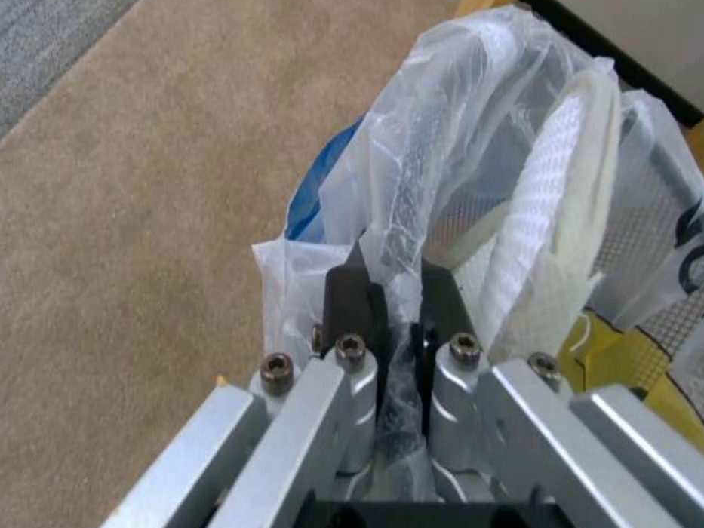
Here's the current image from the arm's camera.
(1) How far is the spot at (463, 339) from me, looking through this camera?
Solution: 97mm
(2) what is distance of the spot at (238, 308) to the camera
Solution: 497mm
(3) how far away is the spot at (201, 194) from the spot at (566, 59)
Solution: 495mm
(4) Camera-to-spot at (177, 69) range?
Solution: 603mm
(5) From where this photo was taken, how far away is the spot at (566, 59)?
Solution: 149mm
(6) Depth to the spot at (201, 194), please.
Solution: 536mm
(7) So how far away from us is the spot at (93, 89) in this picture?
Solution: 543mm
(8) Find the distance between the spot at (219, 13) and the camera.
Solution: 680mm
